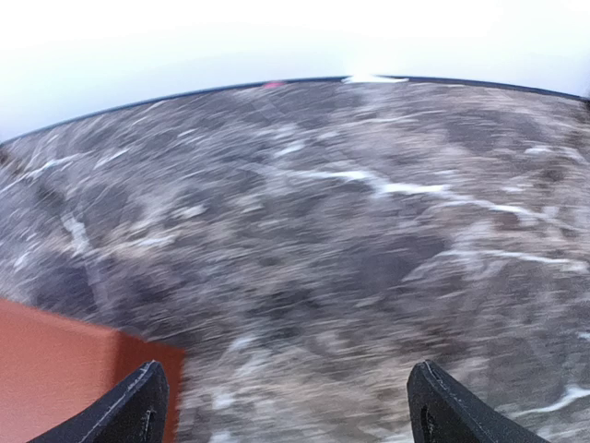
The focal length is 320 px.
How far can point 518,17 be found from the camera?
23.3cm

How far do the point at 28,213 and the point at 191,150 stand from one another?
27.2 centimetres

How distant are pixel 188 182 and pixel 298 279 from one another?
0.15 metres

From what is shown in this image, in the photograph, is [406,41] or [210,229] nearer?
[210,229]

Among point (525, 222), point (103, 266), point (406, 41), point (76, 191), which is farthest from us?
point (76, 191)

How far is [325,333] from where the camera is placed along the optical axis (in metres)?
0.21

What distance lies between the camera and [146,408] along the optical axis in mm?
78

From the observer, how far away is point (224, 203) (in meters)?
0.28

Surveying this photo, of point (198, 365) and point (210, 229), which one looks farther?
point (210, 229)

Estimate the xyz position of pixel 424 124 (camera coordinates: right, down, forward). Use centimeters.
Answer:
(13.5, -9.6, 28.0)

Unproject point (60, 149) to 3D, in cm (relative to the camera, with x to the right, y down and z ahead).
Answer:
(-35.0, -11.3, 39.5)

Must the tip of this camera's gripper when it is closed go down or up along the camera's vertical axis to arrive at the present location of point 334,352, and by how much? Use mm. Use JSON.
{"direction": "down", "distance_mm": 37}

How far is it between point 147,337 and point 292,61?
339mm

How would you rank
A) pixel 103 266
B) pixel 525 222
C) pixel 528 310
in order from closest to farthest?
pixel 528 310, pixel 525 222, pixel 103 266

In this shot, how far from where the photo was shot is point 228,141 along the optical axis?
1.034ft

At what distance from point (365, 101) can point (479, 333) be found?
244mm

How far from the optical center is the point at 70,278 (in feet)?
0.90

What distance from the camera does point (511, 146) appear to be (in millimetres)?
250

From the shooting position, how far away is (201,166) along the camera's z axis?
1.004 feet

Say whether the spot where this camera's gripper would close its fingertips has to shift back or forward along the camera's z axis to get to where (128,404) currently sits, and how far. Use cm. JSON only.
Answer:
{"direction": "back", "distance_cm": 2.5}

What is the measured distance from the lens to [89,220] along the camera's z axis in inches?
12.05

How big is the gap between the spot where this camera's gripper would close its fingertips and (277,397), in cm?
12.1

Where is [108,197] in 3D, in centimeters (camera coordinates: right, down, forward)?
(-20.0, -2.7, 31.6)

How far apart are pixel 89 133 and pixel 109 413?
44.8 centimetres

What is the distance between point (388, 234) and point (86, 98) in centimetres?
49.6

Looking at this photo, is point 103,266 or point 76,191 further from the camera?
point 76,191

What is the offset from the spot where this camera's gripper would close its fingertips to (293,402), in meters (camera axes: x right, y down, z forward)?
(0.004, 0.070, 0.096)
